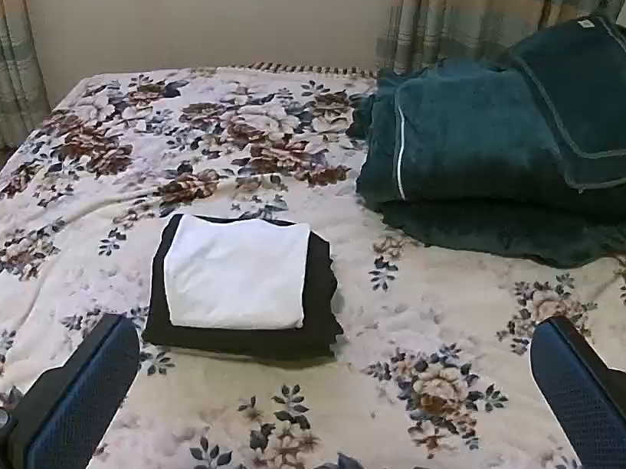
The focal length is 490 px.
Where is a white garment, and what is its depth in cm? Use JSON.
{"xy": [228, 276], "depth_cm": 73.1}
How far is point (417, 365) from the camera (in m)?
0.774
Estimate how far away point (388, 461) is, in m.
0.644
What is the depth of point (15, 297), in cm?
79.3
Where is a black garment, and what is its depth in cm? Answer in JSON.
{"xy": [305, 341], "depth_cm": 71.6}
